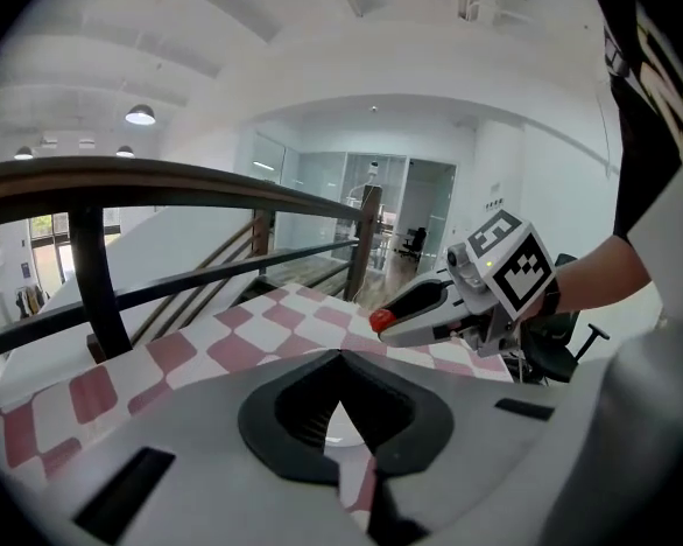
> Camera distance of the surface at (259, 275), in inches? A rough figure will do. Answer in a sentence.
From the viewpoint of this photo, the surface at (259, 275) is 83 inches away.
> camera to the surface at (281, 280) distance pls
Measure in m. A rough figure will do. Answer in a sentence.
The depth of the surface at (281, 280) is 2.20 metres.
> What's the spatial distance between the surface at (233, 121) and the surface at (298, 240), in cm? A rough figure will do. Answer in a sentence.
The distance of the surface at (233, 121) from the surface at (298, 240) is about 250 centimetres.
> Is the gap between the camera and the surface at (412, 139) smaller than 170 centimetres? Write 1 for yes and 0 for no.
0
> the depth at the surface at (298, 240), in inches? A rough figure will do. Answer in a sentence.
The z-distance from the camera to the surface at (298, 240) is 146 inches.
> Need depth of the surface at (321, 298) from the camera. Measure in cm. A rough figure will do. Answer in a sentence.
The surface at (321, 298) lies at roughly 48 centimetres from the camera.
